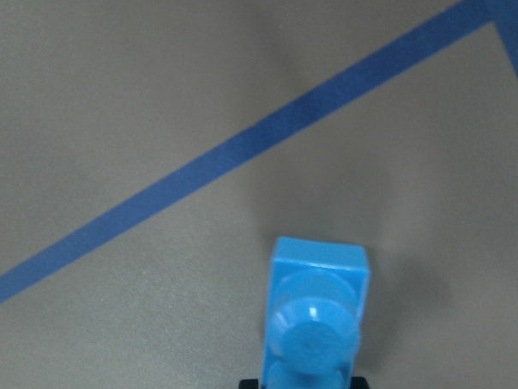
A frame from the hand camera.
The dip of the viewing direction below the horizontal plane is 70°.
